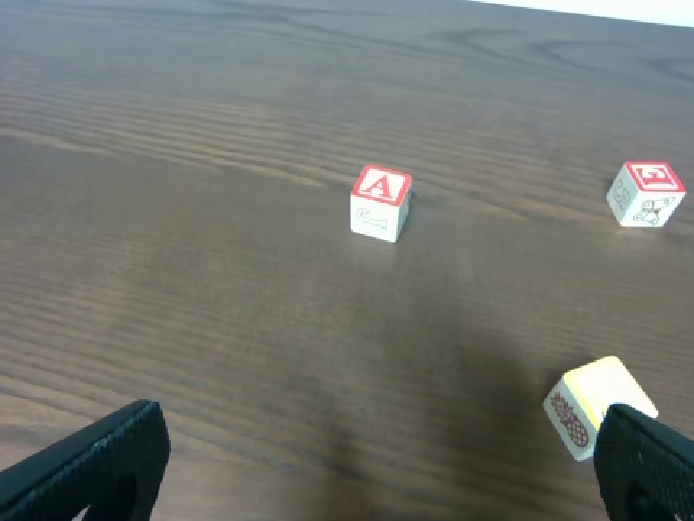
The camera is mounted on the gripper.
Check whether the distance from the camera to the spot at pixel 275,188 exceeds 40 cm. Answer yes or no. No.
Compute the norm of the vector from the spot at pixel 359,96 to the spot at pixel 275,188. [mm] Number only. 129
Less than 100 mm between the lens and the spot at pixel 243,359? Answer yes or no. No.
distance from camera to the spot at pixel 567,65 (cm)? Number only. 42.9
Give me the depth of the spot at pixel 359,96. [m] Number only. 0.393
